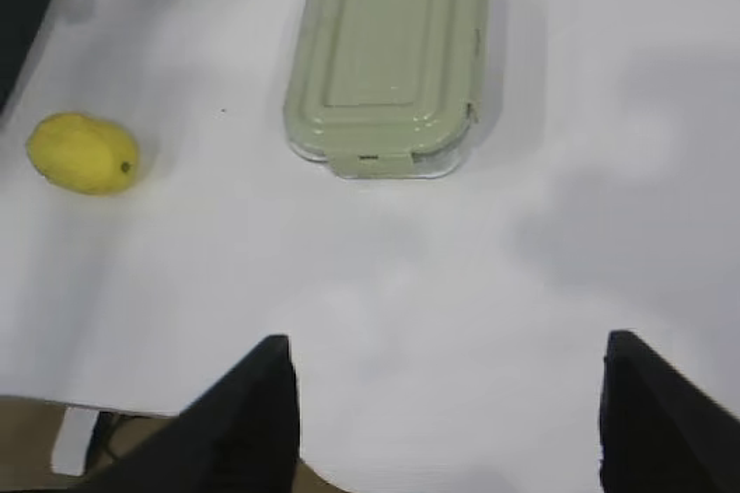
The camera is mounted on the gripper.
**Question:** fingers to the lemon at (83,153) how far
**Answer:** Estimated at 36.0 centimetres.

**Question:** In the gripper frame, how far must I translate up or down so I'm aligned with the lunch box at (388,59)?
**Answer:** Offset is 0.7 centimetres up.

**Question:** Which way should the end effector shift to line up with the lunch box at (388,59), left or right?
**Answer:** Confirmed: left.

**Question:** Robot self-check: advance 50 centimetres in gripper direction; still short of the lunch box at (388,59)? Return a boolean.
**Answer:** false

